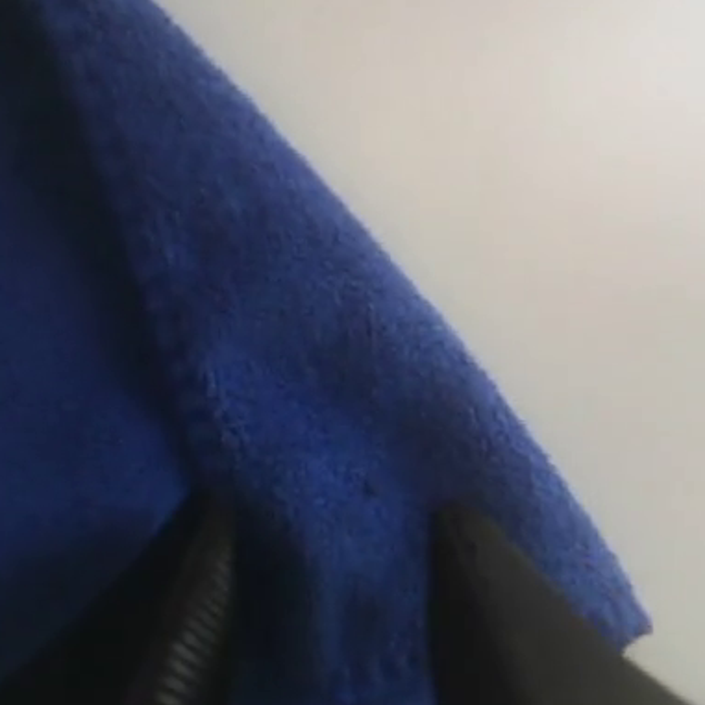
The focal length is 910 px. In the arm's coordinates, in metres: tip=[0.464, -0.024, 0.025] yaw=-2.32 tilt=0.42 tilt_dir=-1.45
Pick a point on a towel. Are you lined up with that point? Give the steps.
Towel: pixel (54, 296)
Where the gripper would land: (279, 519)
Offset right in the image ≈ -0.034 m
Offset up in the image ≈ 0.035 m
Image right, in the arm's axes = (cos(yaw), sin(yaw)) = (cos(-2.32), sin(-2.32)) = (-0.681, -0.732)
Image up, in the arm's axes = (-sin(yaw), cos(yaw)) = (0.732, -0.681)
Move = offset right · image right + offset up · image up = -0.034 · (-0.681, -0.732) + 0.035 · (0.732, -0.681) = (0.049, 0.001) m
New position = tip + move = (0.464, -0.024) + (0.049, 0.001) = (0.513, -0.023) m
Length of the move = √(0.049² + 0.001²) = 0.049 m
Lined up (within 0.02 m)? 0.049 ≥ 0.02, so no
